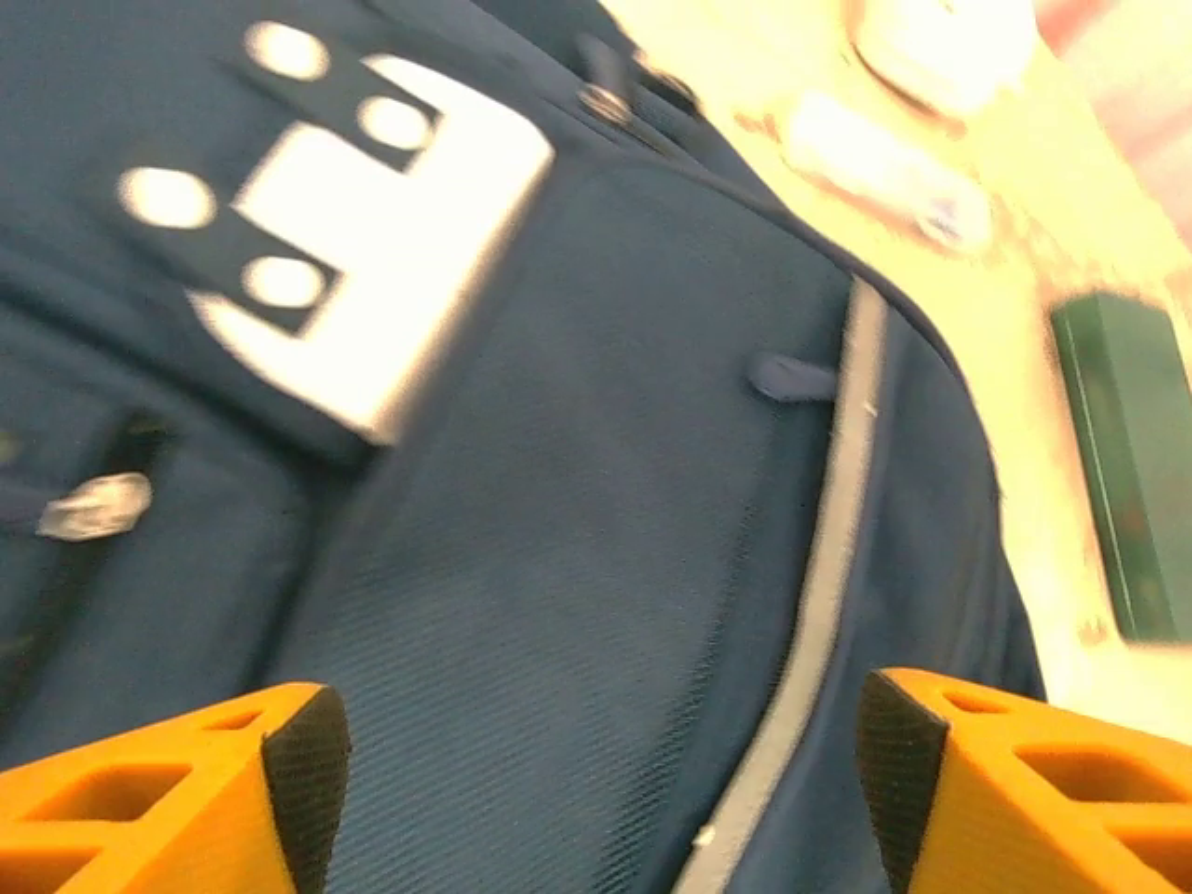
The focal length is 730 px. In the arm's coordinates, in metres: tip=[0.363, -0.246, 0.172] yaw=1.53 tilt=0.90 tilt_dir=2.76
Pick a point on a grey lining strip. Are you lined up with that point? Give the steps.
Grey lining strip: pixel (717, 848)
Going straight down, the gripper lands at: (446, 716)
Error right in the picture: about 0.073 m
Error up in the picture: about -0.031 m
Picture right, in the arm's axes = (cos(yaw), sin(yaw)) = (cos(1.53), sin(1.53)) = (0.041, 0.999)
Picture up, in the arm's axes = (-sin(yaw), cos(yaw)) = (-0.999, 0.041)
Move = error right * picture right + error up * picture up = 0.073 * (0.041, 0.999) + (-0.031) * (-0.999, 0.041) = (0.034, 0.072) m
Goal = tip + move = (0.363, -0.246) + (0.034, 0.072) = (0.397, -0.174) m
Length of the move = sqrt(0.034^2 + 0.072^2) = 0.080 m
Lined up (within 0.02 m)? 0.080 >= 0.02, so no
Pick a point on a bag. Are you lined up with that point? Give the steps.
Bag: pixel (436, 390)
Going straight down, the gripper lands at: (446, 716)
Error right in the picture: about -0.009 m
Error up in the picture: about 0.082 m
Picture right, in the arm's axes = (cos(yaw), sin(yaw)) = (cos(1.53), sin(1.53)) = (0.041, 0.999)
Picture up, in the arm's axes = (-sin(yaw), cos(yaw)) = (-0.999, 0.041)
Move = error right * picture right + error up * picture up = -0.009 * (0.041, 0.999) + 0.082 * (-0.999, 0.041) = (-0.082, -0.006) m
Goal = tip + move = (0.363, -0.246) + (-0.082, -0.006) = (0.281, -0.252) m
Length of the move = sqrt((-0.082)^2 + (-0.006)^2) = 0.082 m
Lined up (within 0.02 m)? 0.082 >= 0.02, so no
